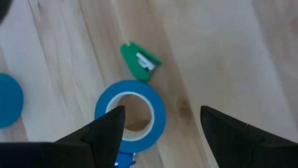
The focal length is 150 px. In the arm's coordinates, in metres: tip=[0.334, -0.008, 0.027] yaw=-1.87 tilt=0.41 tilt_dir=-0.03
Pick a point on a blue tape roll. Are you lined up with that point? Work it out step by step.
Blue tape roll: pixel (131, 114)
Going straight down, the gripper lands at: (164, 109)
Error right in the image: about -0.034 m
Error up in the image: about -0.008 m
Image right, in the arm's axes = (cos(yaw), sin(yaw)) = (cos(-1.87), sin(-1.87)) = (-0.295, -0.956)
Image up, in the arm's axes = (-sin(yaw), cos(yaw)) = (0.956, -0.295)
Move = error right * image right + error up * image up = -0.034 * (-0.295, -0.956) + (-0.008) * (0.956, -0.295) = (0.002, 0.035) m
Target = tip + move = (0.334, -0.008) + (0.002, 0.035) = (0.336, 0.027) m
Length of the move = sqrt(0.002^2 + 0.035^2) = 0.035 m
Lined up (within 0.02 m)? 0.035 >= 0.02, so no
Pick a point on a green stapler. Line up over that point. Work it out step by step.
Green stapler: pixel (139, 60)
Going straight down, the gripper lands at: (164, 109)
Error right in the image: about -0.022 m
Error up in the image: about 0.042 m
Image right, in the arm's axes = (cos(yaw), sin(yaw)) = (cos(-1.87), sin(-1.87)) = (-0.295, -0.956)
Image up, in the arm's axes = (-sin(yaw), cos(yaw)) = (0.956, -0.295)
Move = error right * image right + error up * image up = -0.022 * (-0.295, -0.956) + 0.042 * (0.956, -0.295) = (0.047, 0.009) m
Target = tip + move = (0.334, -0.008) + (0.047, 0.009) = (0.381, 0.001) m
Length of the move = sqrt(0.047^2 + 0.009^2) = 0.048 m
Lined up already (within 0.02 m)? 0.048 >= 0.02, so no
